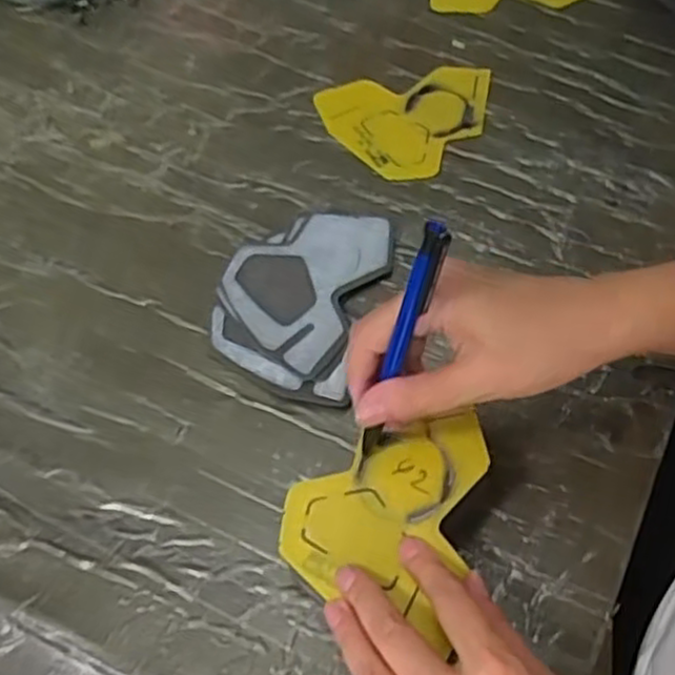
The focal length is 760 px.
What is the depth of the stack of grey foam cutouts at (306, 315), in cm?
48.8
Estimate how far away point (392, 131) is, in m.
0.566
